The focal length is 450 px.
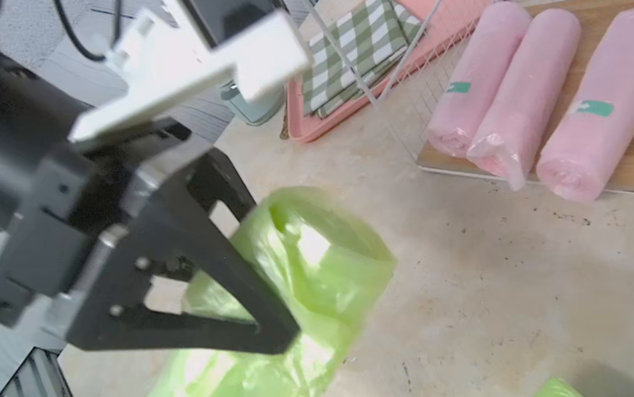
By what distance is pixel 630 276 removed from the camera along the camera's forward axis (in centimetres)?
24.5

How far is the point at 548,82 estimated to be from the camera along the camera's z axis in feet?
1.02

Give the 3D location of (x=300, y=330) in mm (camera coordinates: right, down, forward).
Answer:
(-5, 49, 182)

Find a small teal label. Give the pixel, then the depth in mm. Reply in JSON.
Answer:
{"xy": [596, 109], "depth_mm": 259}

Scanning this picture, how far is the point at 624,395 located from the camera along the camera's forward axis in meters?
0.22

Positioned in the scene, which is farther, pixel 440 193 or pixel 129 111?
pixel 440 193

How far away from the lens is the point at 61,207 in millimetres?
155

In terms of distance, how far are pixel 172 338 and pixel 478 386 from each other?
193 millimetres

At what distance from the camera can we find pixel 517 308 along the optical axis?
11.10 inches

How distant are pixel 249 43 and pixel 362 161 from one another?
326 mm

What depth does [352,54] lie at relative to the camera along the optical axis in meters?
0.59

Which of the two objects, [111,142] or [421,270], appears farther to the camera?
[421,270]

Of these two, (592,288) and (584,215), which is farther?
(584,215)

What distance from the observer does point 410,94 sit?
1.606ft

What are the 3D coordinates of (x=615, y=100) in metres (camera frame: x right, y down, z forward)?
(0.187, -0.057, 0.255)

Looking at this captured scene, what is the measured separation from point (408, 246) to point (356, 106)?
212 mm

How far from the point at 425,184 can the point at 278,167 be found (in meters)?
0.23

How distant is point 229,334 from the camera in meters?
0.18
